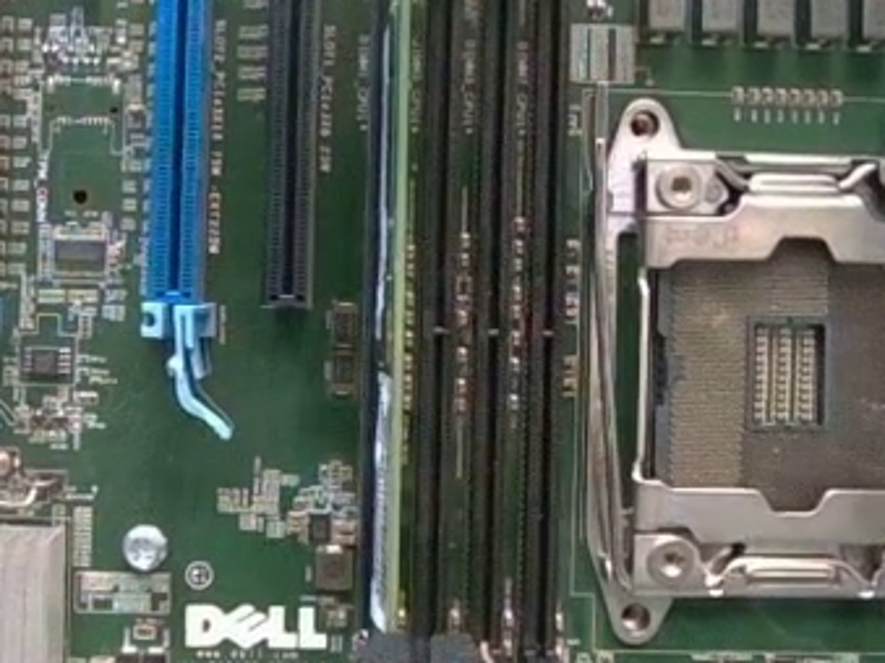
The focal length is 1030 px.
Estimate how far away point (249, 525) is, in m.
0.197
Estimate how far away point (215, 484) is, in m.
0.197
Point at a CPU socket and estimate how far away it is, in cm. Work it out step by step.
Location: (789, 338)
Edge pixels: (795, 597), (799, 156)
Size in the image = √((799 − 795)² + (597 − 156)²) = 441 px
Physical size ≈ 8.5 cm
Depth = focal length × physical size / size in the image = 1030 × 8.5 / 441 = 19.9 cm
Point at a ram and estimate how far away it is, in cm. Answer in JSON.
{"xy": [392, 301], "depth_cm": 19.2}
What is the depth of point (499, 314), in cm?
19.7
